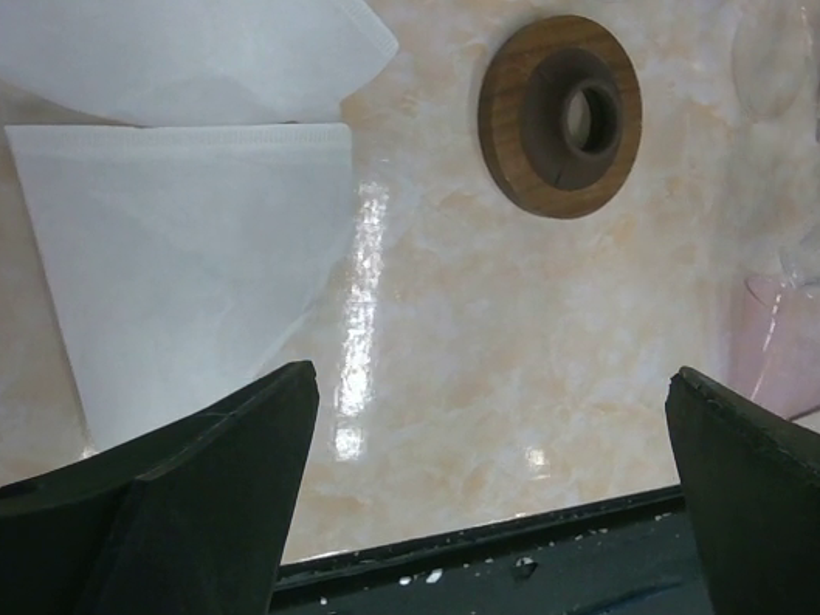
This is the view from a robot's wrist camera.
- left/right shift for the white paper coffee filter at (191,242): 11.3 centimeters left
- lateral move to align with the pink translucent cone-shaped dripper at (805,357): 26.7 centimeters right
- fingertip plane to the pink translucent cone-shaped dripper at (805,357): 21.4 centimeters
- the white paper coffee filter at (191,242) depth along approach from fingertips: 8.3 centimeters
